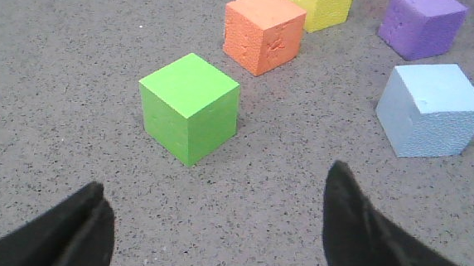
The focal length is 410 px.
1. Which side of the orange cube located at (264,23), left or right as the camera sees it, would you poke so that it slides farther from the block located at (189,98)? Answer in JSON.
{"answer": "left"}
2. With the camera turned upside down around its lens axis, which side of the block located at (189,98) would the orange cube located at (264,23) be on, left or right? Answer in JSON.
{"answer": "left"}
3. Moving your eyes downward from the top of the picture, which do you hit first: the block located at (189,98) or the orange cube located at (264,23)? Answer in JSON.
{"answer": "the orange cube"}
